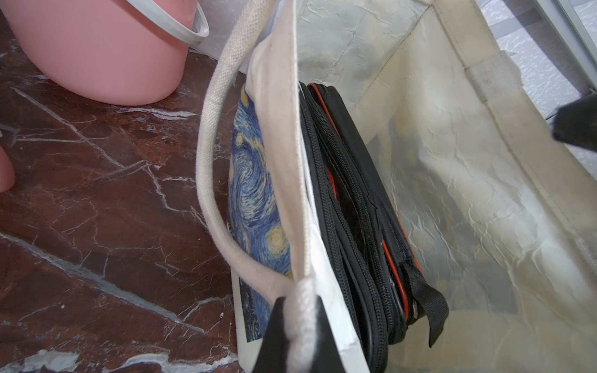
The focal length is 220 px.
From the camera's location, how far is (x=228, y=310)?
0.240 meters

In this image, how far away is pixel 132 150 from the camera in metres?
0.275

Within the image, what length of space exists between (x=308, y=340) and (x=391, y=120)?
0.894ft

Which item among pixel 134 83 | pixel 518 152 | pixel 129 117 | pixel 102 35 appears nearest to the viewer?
pixel 518 152

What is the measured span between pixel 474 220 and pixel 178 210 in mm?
319

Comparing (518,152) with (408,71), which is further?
(408,71)

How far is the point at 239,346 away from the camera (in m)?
0.226

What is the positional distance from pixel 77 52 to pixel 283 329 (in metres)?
0.316

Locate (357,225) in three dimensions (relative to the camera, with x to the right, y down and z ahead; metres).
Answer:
(0.049, 0.030, 0.179)

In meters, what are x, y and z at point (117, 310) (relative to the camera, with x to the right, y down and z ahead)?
(-0.165, 0.106, 0.198)

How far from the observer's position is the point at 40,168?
0.724 feet

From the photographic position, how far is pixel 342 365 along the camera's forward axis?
0.199 ft

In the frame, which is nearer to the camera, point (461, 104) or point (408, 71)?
point (461, 104)

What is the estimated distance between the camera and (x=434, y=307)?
0.526 feet

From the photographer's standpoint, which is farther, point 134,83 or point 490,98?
point 134,83

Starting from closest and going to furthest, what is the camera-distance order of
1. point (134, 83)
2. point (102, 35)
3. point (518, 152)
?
1. point (518, 152)
2. point (102, 35)
3. point (134, 83)

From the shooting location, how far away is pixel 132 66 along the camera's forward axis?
0.246 m

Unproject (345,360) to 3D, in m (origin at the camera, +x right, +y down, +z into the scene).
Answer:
(0.021, 0.072, 0.096)

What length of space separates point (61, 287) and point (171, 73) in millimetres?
255

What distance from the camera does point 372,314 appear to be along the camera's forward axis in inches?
5.41

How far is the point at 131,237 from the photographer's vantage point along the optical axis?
23.0 centimetres

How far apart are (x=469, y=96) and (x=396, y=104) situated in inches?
2.95

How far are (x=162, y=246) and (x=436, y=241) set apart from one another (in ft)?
0.986
